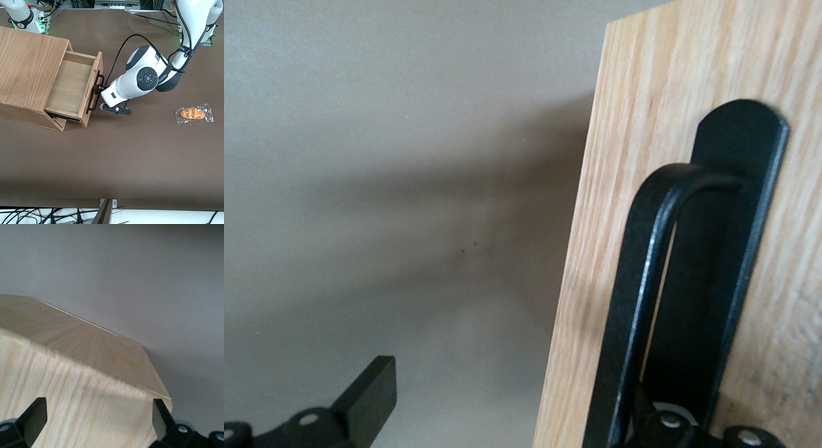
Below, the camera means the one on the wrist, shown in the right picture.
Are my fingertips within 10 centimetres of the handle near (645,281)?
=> Yes
